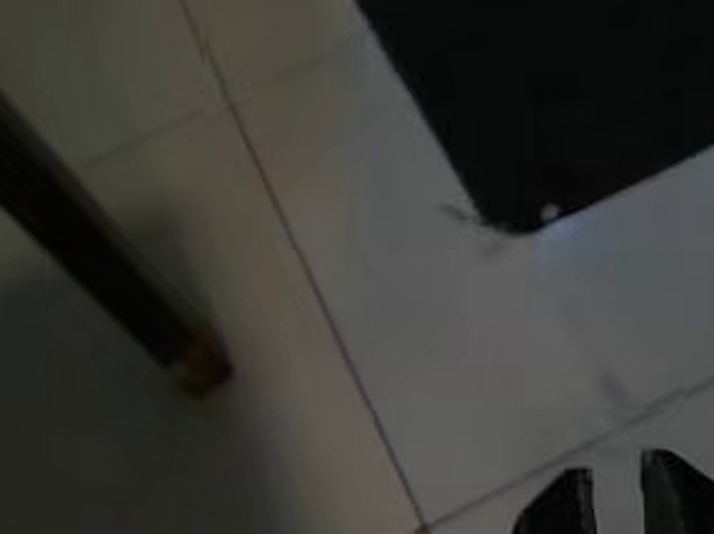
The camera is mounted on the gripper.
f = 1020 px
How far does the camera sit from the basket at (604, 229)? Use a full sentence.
I'd need a view that shows the basket, and this one doesn't.
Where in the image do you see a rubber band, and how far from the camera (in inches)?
No rubber band in view, so I can't say.
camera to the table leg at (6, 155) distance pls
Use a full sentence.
The table leg at (6, 155) is at a depth of 26.0 inches.
